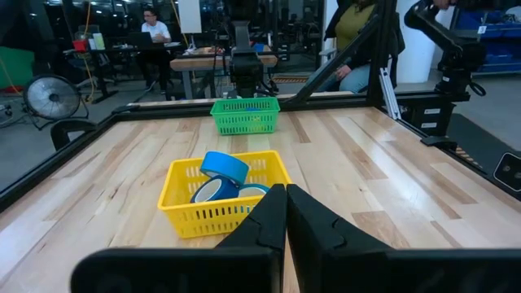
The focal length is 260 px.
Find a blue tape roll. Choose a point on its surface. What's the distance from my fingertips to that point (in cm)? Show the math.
Where the fingertips would meet: at (286, 195), depth ≈ 11.0 cm
Blue tape roll: at (223, 165), depth ≈ 32.5 cm
Ahead = object depth - fingertip depth = 32.5 - 11.0 = 21.5 cm
Right of the fingertips ≈ -5.8 cm
Down from the fingertips ≈ 0.1 cm
Total distance = sqrt(ahead^2 + right^2 + down^2) = sqrt(21.5^2 + (-5.8)^2 + 0.1^2) = 22.3 cm
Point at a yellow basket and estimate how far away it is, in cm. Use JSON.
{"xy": [201, 219], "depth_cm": 29.4}
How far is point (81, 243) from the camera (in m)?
0.314
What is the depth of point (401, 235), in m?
0.306
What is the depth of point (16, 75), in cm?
420.3
